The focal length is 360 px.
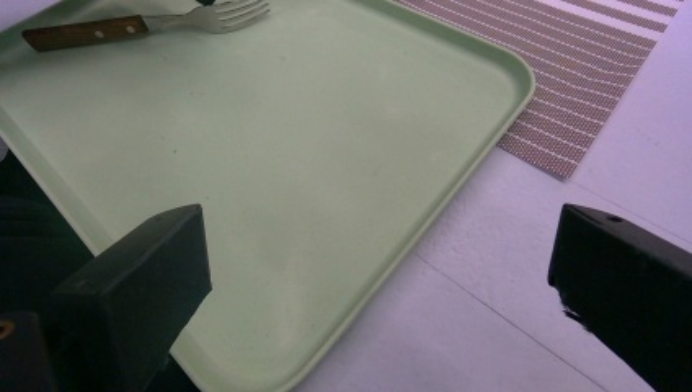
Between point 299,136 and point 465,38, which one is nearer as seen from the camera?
point 299,136

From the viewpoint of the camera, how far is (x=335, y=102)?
9.62 inches

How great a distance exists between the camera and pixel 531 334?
0.165 meters

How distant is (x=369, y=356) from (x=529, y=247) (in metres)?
0.100

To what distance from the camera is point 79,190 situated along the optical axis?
224 millimetres

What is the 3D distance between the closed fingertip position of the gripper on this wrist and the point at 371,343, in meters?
0.085

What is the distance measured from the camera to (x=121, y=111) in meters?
0.257

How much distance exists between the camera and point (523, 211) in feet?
0.645

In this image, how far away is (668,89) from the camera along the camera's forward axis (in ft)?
0.761

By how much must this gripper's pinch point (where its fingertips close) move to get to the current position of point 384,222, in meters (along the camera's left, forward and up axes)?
(-0.013, 0.084, -0.009)

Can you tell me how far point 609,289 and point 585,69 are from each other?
22.9cm

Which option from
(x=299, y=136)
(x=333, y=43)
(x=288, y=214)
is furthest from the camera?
(x=333, y=43)

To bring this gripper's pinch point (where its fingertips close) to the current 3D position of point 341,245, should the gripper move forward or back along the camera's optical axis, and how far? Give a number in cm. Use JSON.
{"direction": "forward", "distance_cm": 7.9}

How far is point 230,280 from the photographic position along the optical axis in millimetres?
186

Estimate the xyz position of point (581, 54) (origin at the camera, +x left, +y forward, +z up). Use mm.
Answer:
(-170, 253, 101)

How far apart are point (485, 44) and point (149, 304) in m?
0.258

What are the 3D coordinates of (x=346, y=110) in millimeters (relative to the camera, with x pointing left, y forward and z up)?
(-1, 240, 57)

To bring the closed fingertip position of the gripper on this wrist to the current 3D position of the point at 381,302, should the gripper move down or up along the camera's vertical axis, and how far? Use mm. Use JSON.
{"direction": "down", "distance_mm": 47}

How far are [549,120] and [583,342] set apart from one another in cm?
13.4

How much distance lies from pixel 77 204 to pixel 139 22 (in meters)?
0.173

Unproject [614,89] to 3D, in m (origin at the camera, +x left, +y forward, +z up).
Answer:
(-0.180, 0.235, 0.071)

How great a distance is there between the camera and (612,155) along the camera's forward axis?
0.689ft

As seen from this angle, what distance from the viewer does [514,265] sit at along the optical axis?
0.596 feet

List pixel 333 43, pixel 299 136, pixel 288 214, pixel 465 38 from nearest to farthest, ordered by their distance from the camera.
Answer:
pixel 288 214 → pixel 299 136 → pixel 465 38 → pixel 333 43

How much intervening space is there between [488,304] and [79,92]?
321 millimetres

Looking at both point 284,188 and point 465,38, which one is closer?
point 284,188
